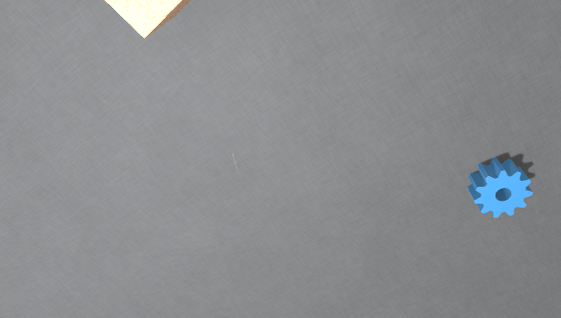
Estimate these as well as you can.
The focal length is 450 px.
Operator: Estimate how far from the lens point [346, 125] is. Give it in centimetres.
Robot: 38.0
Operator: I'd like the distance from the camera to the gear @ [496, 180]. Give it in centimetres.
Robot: 36.9
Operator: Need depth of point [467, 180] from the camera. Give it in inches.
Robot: 15.6
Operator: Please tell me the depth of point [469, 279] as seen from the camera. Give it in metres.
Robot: 0.455
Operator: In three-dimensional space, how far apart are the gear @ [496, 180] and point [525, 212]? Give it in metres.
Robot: 0.068
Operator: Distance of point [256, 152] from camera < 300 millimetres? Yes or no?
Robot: No.
